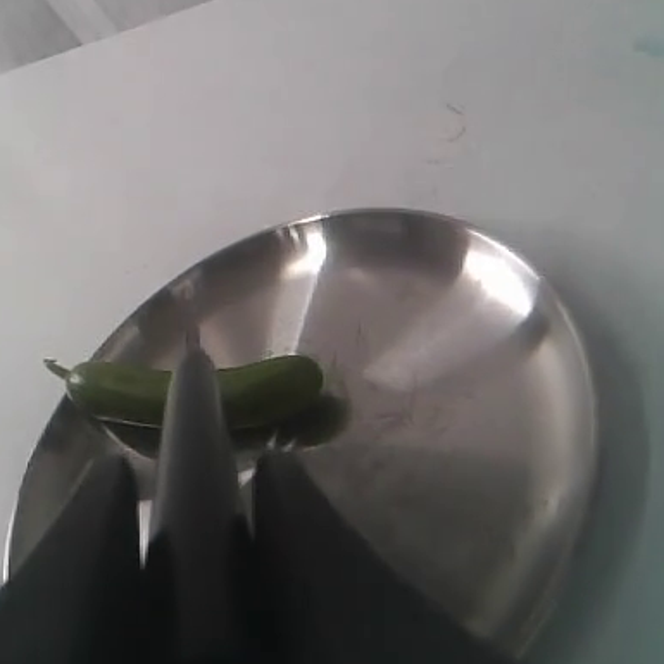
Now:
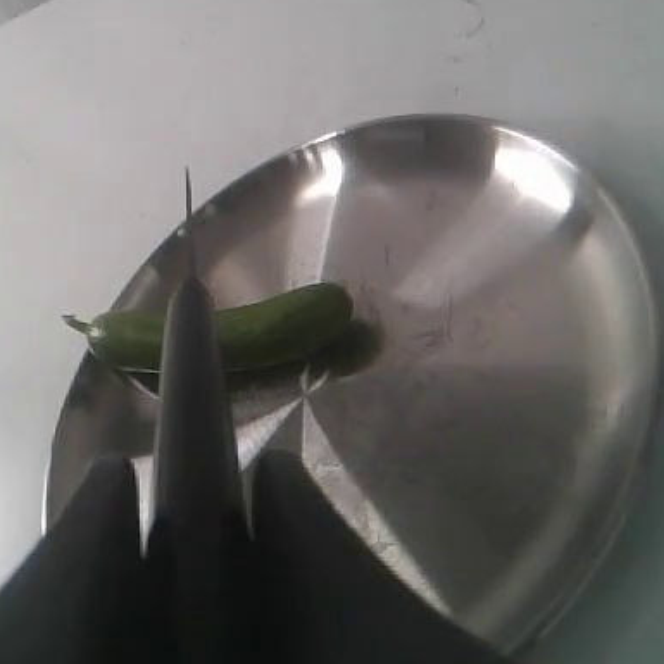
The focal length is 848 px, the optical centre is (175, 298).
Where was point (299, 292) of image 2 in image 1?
[273, 361]
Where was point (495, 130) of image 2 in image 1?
[468, 233]
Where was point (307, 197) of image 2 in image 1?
[290, 272]
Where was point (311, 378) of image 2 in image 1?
[277, 445]
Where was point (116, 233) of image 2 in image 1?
[102, 285]
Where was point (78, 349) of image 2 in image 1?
[55, 393]
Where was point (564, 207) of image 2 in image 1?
[525, 312]
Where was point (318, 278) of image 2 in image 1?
[292, 350]
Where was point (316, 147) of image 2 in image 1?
[301, 227]
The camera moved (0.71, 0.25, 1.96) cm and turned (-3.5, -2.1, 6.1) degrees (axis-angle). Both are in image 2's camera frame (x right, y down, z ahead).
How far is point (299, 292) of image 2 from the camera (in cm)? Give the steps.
Same point in image 1: (273, 361)
Lens distortion: small
Corrected for the turn = (273, 361) rotated by (3.5, 2.1, -6.1) degrees = (308, 297)
Parallax in x = 308 - 299 = 9 px, too small to triangulate
Depth ~ 34.3 cm
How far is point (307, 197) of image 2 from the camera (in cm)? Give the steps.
Same point in image 1: (290, 272)
Lens distortion: small
Corrected for the turn = (290, 272) rotated by (3.5, 2.1, -6.1) degrees = (316, 206)
Parallax in x = 316 - 307 = 9 px, too small to triangulate
Depth ~ 40.7 cm
